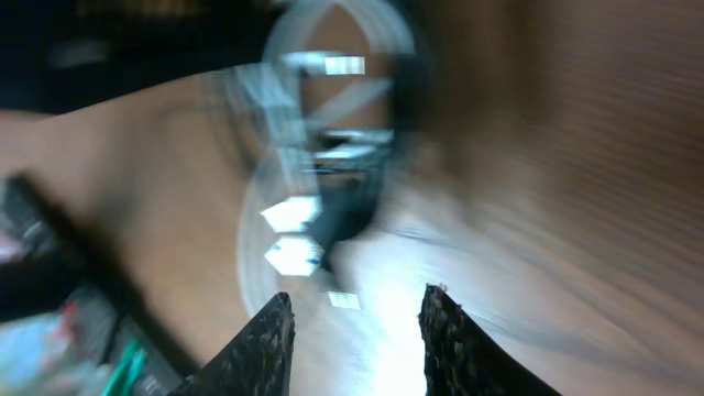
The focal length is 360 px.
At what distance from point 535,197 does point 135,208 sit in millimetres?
340

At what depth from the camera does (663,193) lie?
153 millimetres

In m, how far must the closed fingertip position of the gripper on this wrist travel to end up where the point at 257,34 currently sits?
0.10

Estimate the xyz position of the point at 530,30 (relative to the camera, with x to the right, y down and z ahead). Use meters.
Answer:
(0.091, -0.083, 0.178)

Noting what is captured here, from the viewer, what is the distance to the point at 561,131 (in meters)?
0.17

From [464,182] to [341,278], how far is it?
3.87 inches

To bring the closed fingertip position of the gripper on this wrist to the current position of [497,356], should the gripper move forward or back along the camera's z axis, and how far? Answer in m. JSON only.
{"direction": "back", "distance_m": 0.031}

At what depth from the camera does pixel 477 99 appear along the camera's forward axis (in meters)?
0.19

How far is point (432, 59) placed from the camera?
0.20m

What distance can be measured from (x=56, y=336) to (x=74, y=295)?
0.04 meters

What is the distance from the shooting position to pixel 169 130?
315 mm

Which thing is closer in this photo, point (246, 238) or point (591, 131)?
point (591, 131)

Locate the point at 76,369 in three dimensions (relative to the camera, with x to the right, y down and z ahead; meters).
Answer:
(-0.254, 0.161, 0.330)

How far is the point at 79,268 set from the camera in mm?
366

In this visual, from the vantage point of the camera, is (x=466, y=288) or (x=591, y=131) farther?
(x=466, y=288)

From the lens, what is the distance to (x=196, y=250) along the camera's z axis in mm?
299

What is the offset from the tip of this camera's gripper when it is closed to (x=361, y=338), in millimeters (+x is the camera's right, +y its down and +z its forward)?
(8, 54, 129)

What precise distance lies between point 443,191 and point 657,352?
0.12 metres

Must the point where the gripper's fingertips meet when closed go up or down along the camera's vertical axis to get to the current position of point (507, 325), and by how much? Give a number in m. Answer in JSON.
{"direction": "down", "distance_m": 0.032}

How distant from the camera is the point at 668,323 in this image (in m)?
0.15

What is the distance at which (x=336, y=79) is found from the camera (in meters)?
0.23

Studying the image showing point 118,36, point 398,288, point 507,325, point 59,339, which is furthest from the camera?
point 59,339

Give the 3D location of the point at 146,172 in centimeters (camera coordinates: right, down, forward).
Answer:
(-18.9, -2.3, 33.2)

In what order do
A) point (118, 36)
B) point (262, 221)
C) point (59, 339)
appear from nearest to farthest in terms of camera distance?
1. point (118, 36)
2. point (262, 221)
3. point (59, 339)

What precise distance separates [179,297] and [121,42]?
0.26 m

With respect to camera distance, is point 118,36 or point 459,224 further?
point 459,224
